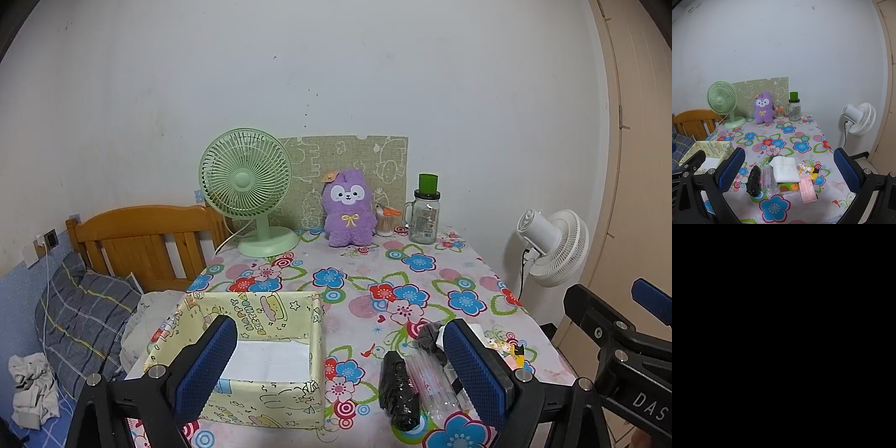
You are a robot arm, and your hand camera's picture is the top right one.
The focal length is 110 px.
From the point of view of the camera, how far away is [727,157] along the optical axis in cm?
29.1

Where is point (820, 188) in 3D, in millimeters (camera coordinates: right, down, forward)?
(107, 225, 240)

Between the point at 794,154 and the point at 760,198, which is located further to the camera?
the point at 794,154

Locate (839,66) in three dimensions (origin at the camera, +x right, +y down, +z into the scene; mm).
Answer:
(428, -364, 702)

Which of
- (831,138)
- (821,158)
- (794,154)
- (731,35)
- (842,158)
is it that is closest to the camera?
(842,158)

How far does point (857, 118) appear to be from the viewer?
0.642 meters

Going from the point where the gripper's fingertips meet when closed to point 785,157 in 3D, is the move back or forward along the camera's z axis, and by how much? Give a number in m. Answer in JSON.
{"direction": "forward", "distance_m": 0.182}

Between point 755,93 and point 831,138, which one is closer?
point 755,93

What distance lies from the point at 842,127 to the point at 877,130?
0.581 metres

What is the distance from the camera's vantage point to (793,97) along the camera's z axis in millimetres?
648

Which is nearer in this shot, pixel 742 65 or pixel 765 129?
pixel 765 129

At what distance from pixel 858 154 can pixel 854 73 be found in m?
1.007

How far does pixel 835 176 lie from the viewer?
0.890ft

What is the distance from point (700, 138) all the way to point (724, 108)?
2.262 feet

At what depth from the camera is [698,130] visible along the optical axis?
829 millimetres

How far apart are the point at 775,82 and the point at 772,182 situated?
0.642 metres

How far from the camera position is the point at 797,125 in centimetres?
63.5

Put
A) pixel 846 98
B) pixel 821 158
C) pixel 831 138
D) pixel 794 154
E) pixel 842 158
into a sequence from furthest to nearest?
pixel 831 138 > pixel 846 98 > pixel 794 154 > pixel 821 158 > pixel 842 158

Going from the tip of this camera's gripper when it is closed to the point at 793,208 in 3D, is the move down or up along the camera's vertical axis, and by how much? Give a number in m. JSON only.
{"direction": "down", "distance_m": 0.205}

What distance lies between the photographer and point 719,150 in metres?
0.349

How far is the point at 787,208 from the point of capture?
19.0 centimetres

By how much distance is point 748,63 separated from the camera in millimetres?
693

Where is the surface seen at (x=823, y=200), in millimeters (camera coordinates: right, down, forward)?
(106, 239, 199)

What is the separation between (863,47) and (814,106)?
2.446 feet

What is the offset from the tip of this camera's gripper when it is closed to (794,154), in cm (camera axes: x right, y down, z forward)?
(3.4, 12.5, 27.5)

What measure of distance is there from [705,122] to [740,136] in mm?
579

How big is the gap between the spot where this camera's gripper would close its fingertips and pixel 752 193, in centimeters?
22.1
